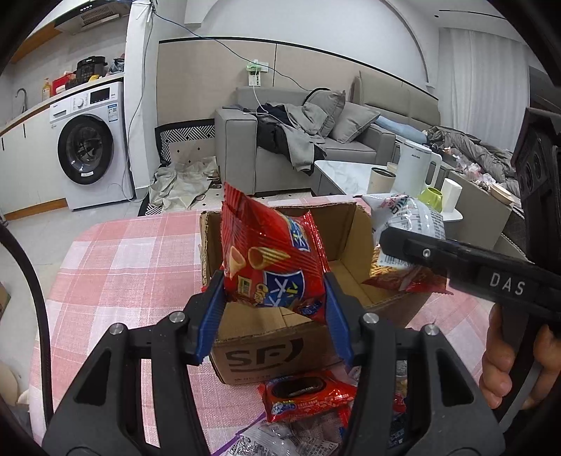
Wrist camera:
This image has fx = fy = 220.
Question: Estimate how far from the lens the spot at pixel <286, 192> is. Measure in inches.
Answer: It's 70.8 in away.

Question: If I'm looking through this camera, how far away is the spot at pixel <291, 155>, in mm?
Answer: It's about 1450 mm away.

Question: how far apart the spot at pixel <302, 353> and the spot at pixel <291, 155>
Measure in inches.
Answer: My estimate is 55.4 in.

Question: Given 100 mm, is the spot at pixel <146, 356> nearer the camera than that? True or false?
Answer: True

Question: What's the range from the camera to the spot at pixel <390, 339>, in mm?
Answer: Maybe 60 mm.

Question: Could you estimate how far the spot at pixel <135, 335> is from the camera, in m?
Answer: Somewhere near 0.066 m.

